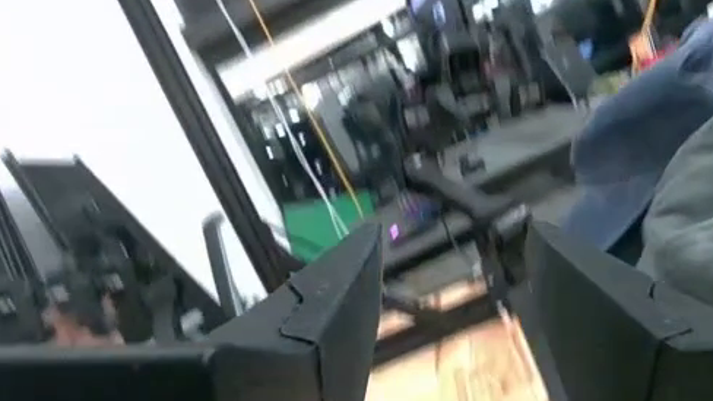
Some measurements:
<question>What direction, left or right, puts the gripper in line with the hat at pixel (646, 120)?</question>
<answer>Right</answer>
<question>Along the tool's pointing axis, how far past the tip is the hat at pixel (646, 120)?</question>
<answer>20.9 cm</answer>
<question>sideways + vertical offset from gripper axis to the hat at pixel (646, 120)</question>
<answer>Right by 14.2 cm / down by 3.2 cm</answer>
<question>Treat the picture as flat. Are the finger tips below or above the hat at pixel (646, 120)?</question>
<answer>Below</answer>
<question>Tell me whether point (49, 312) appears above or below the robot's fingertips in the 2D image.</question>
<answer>Below</answer>
